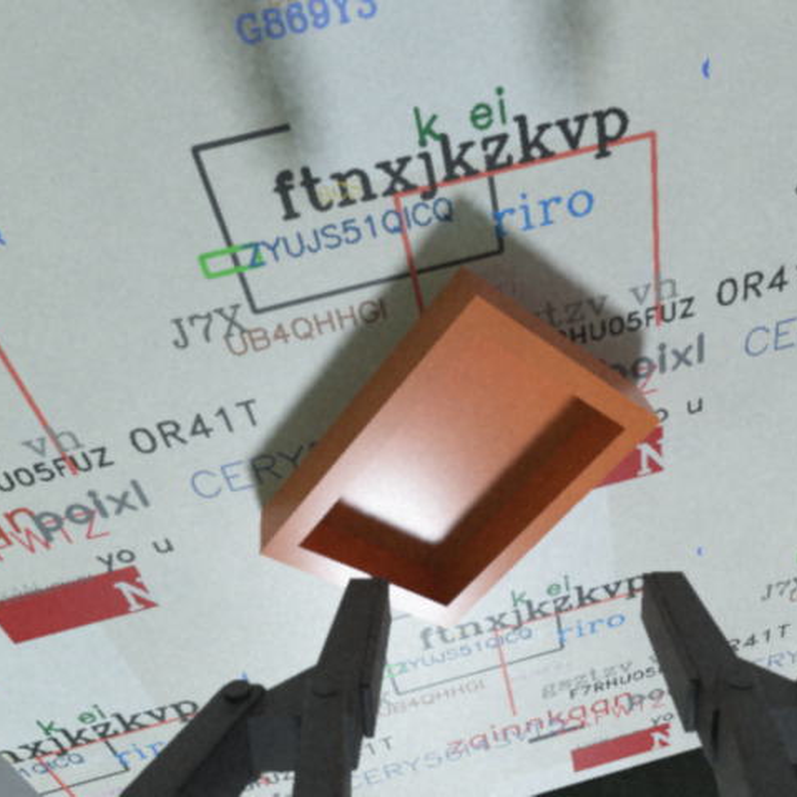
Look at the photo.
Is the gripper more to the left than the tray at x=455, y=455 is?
no
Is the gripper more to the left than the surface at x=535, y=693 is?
yes
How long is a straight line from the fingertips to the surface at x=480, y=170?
10.4 cm
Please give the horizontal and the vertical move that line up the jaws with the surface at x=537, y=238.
right: 0.8 cm, then up: 7.2 cm
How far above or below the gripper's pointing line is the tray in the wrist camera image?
up: 0.5 cm
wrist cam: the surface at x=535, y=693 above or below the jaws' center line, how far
down: 12.0 cm
